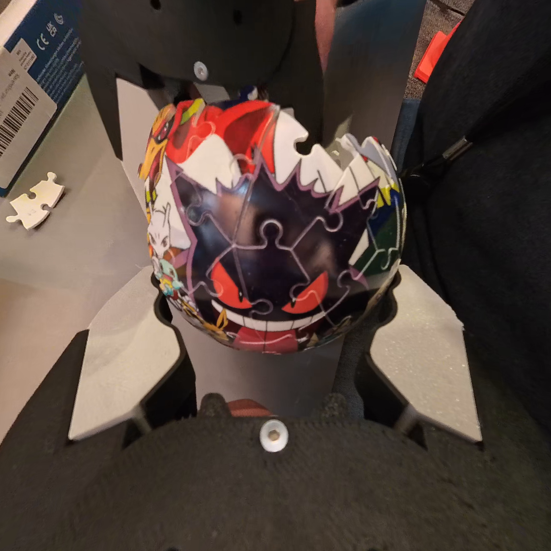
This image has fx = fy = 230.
Q1. Compute the norm of the vector from pixel column 313, row 216 to pixel column 157, row 38. Use centimetres. Leave out the unit.
A1. 10.0

Q2. With pixel column 158, row 88 as zero, what's the depth of pixel column 237, row 360 (centimetres)? Leave out the unit.
A2. 6.8

Q3. I'd like the distance from the camera to pixel column 157, row 38. Use centimetres. Leave out the unit.
A3. 9.2

Q4. I want to know how far pixel column 237, row 360 is from pixel column 158, row 88. Use centimetres. Leave out the unit.
A4. 17.6

Q5. depth of pixel column 11, row 497
Use centimetres. Leave out the unit.
A5. 4.4

Q6. What's the distance to pixel column 313, row 216 from the camera position (centimetres)? Leave out the unit.
A6. 6.6

Q7. For pixel column 517, row 164 and pixel column 401, row 306, which is farther from the camera?
A7. pixel column 517, row 164

Q8. Straight-line distance, pixel column 517, row 164 to pixel column 401, row 306 (centimetres)? Leave out the unit.
A8. 11.9

